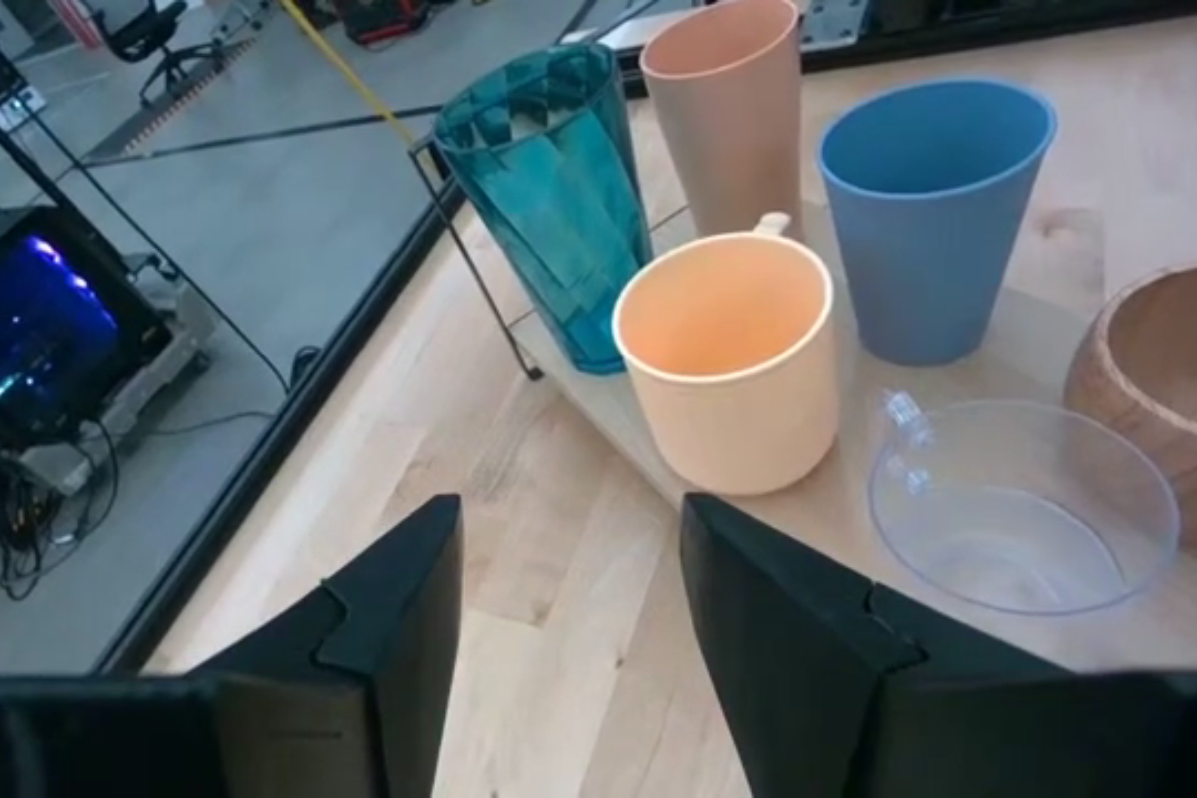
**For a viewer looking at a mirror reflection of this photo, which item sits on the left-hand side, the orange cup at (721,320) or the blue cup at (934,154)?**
The blue cup.

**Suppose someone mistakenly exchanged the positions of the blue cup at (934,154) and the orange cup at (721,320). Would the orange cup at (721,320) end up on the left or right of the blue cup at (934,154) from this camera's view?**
Right.

